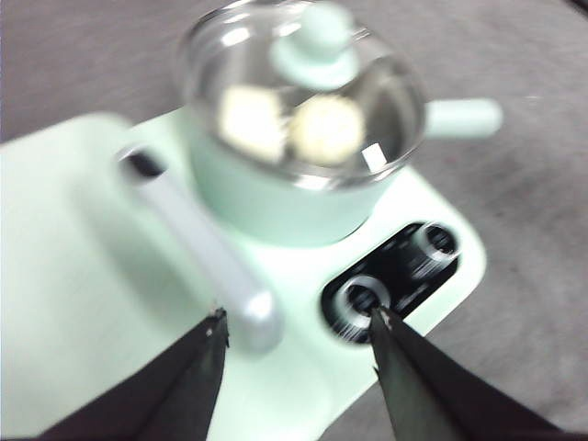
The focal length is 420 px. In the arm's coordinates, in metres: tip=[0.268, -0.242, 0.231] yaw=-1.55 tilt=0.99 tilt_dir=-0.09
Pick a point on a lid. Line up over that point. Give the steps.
Lid: pixel (290, 121)
Spot straight below the gripper: (265, 408)
Gap right in the picture ≈ 0.006 m
Gap up in the picture ≈ 0.188 m
Picture right, in the arm's axes = (cos(yaw), sin(yaw)) = (cos(-1.55), sin(-1.55)) = (0.021, -1.000)
Picture up, in the arm's axes = (-sin(yaw), cos(yaw)) = (1.000, 0.021)
Move = gap right × picture right + gap up × picture up = 0.006 × (0.021, -1.000) + 0.188 × (1.000, 0.021) = (0.188, -0.002) m
New position = tip + move = (0.268, -0.242) + (0.188, -0.002) = (0.456, -0.244) m
Length of the move = √(0.188² + (-0.002)²) = 0.188 m
Lined up before the move (within 0.02 m)? 0.188 ≥ 0.02, so no
